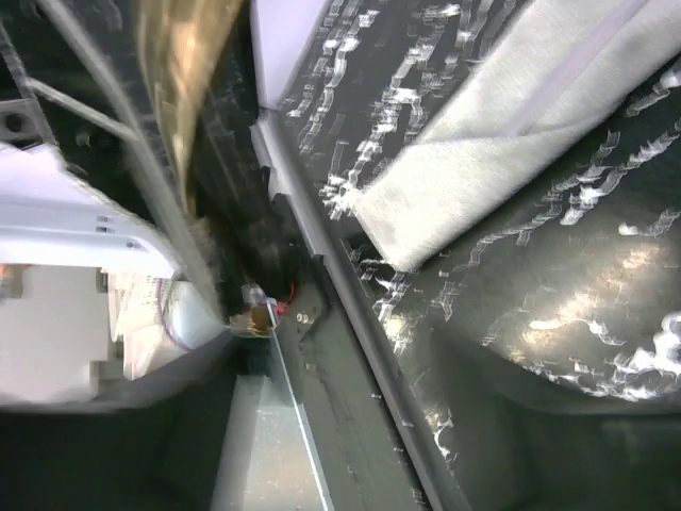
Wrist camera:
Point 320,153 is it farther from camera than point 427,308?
Yes.
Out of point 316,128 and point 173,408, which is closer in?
Point 173,408, by the look of it.
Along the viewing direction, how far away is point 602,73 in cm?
22.6 cm.
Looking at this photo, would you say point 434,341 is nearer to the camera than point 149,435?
No.
